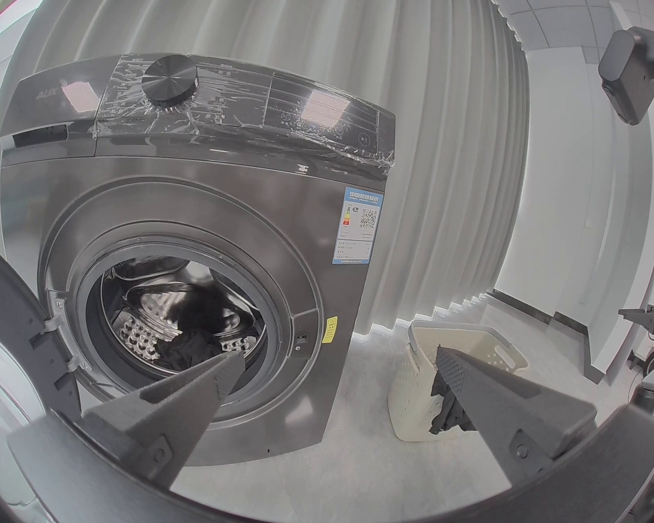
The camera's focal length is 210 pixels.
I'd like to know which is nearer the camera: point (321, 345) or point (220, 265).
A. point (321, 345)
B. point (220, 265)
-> B
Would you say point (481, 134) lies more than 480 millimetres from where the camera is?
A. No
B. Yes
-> B
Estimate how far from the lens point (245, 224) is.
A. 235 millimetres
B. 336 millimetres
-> A
